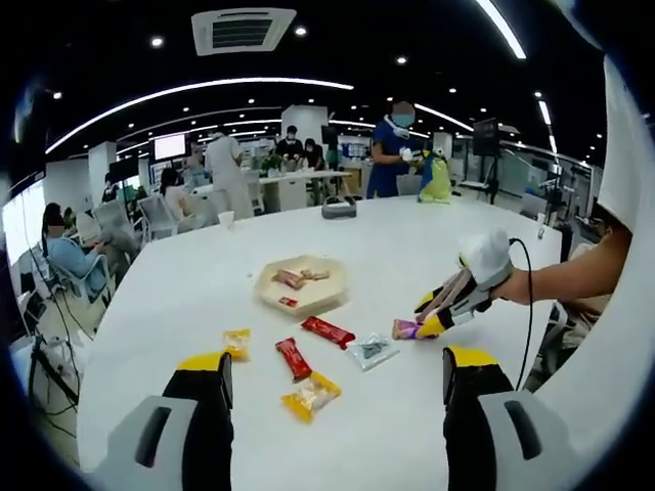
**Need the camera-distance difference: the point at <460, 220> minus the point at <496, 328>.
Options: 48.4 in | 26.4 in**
26.4 in

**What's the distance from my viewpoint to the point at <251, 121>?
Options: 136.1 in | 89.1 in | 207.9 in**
207.9 in

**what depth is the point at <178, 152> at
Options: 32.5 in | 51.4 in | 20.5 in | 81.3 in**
81.3 in

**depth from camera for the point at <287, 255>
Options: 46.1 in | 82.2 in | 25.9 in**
25.9 in

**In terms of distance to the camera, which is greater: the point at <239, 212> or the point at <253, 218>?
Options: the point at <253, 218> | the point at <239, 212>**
the point at <239, 212>

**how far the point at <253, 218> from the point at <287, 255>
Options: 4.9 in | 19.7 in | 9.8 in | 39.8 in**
19.7 in

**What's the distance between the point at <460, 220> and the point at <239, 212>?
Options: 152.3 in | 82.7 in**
82.7 in

